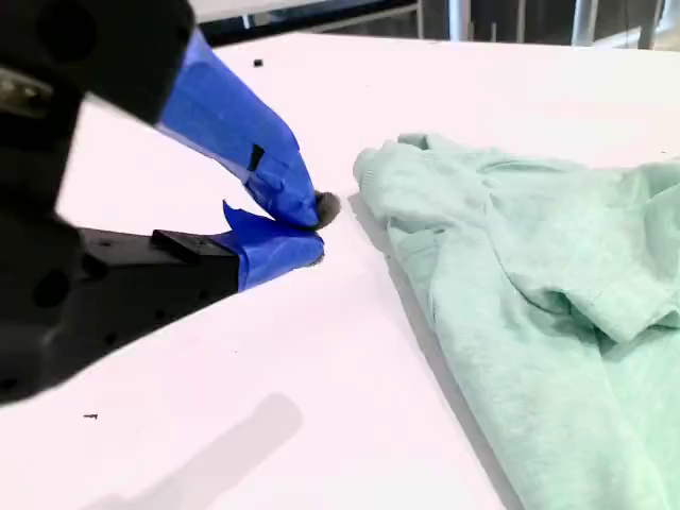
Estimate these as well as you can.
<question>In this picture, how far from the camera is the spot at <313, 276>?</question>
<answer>About 20.3 centimetres</answer>
